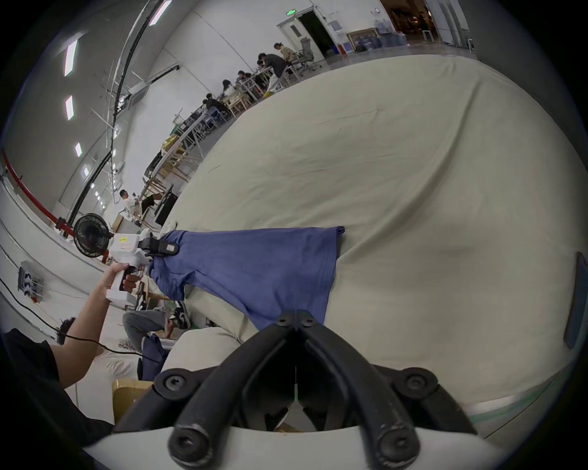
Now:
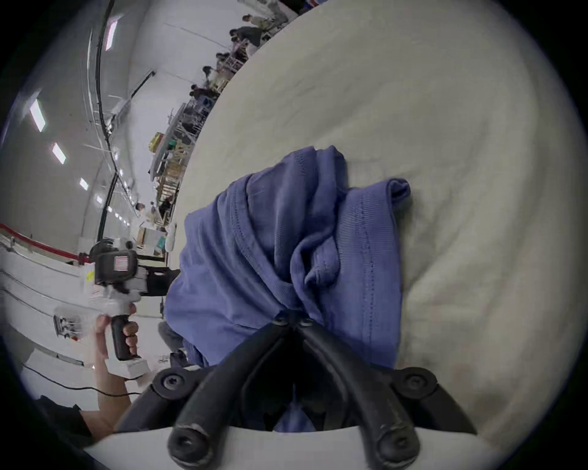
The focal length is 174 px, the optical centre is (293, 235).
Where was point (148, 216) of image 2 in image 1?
[130, 206]
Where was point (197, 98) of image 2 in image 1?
[208, 107]
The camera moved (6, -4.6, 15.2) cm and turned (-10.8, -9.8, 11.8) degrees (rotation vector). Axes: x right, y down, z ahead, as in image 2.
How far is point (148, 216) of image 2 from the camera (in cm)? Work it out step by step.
Match in image 1: (130, 206)
Lens distortion: too large to triangulate
Depth by eye ~ 334.4 cm
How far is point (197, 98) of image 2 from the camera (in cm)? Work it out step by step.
Match in image 1: (208, 107)
Lens distortion: too large to triangulate
Depth by eye ~ 378.5 cm
